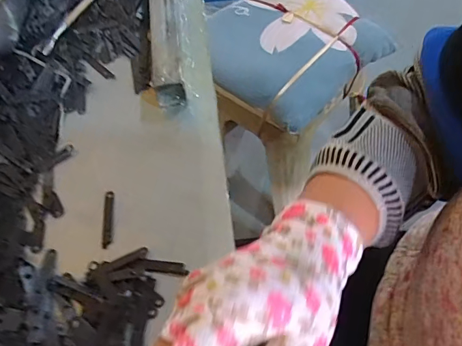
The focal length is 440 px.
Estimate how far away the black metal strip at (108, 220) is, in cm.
37.2
